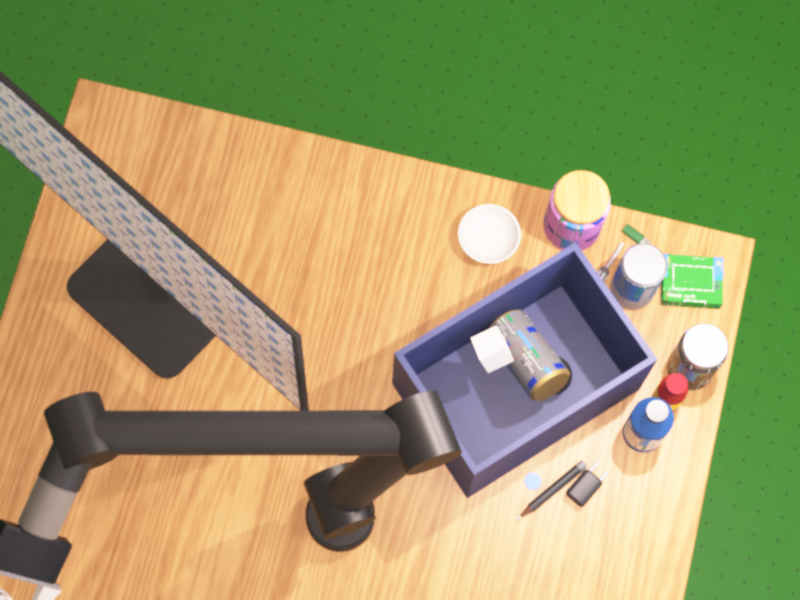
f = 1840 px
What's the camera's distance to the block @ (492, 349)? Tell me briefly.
The camera is 2.55 m from the block @ (492, 349).
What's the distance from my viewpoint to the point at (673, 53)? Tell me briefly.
Its depth is about 3.60 m.
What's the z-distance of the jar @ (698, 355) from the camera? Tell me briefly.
The camera is 2.56 m from the jar @ (698, 355).
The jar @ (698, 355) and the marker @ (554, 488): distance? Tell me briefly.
About 0.28 m, straight-line.
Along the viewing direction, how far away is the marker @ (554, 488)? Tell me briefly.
The marker @ (554, 488) sits about 2.62 m away.
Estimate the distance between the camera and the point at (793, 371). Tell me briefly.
3.42 m or so.
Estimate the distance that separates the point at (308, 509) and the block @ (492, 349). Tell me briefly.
0.34 m
